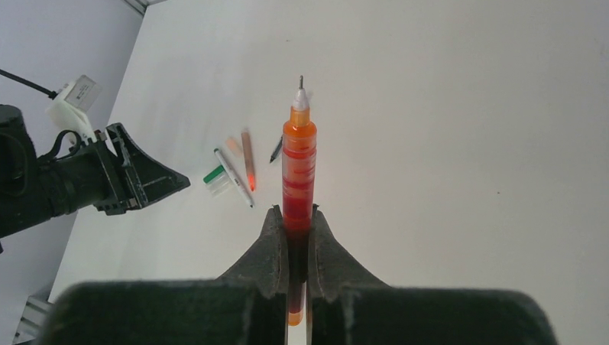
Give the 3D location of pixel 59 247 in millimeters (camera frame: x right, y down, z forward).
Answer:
(-545, 166, 719)

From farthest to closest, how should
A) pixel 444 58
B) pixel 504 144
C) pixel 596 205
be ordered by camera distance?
pixel 444 58, pixel 504 144, pixel 596 205

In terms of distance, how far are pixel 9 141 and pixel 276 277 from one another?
322 mm

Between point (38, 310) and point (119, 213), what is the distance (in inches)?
18.83

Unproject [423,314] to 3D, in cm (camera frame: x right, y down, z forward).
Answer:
(1.2, 1.4, 3.2)

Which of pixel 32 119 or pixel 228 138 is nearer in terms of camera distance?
pixel 228 138

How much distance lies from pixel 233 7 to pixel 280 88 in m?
0.254

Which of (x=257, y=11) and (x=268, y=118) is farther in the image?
(x=257, y=11)

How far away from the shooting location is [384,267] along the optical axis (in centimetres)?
37.8

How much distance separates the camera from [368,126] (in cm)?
44.2

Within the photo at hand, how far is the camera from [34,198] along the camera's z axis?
1.009ft

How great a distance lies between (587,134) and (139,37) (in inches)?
34.55

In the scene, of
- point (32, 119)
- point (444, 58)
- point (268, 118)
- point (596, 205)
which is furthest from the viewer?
point (32, 119)

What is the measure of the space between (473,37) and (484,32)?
13 millimetres

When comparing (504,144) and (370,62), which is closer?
(504,144)

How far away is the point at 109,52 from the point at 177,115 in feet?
1.128

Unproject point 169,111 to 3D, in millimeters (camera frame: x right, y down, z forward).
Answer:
(-268, -121, 650)

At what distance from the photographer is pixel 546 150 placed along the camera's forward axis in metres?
0.340

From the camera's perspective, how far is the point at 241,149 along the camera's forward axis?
1.738 feet

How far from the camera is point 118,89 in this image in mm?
825

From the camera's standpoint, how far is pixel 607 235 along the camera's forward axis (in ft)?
0.980

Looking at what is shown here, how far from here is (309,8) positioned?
1.845ft

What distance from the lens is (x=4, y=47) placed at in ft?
2.060
